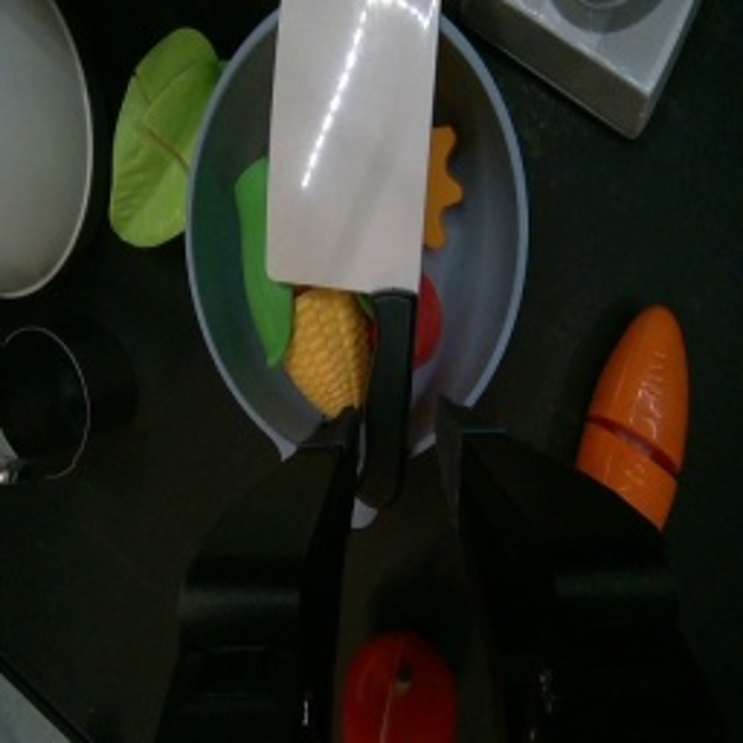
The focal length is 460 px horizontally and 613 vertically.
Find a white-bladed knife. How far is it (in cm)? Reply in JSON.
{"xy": [355, 132], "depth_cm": 13.5}
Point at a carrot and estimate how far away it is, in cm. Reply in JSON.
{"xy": [639, 410], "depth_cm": 15.8}
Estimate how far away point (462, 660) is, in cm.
21.7
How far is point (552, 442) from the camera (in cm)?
19.1
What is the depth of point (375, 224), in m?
0.14
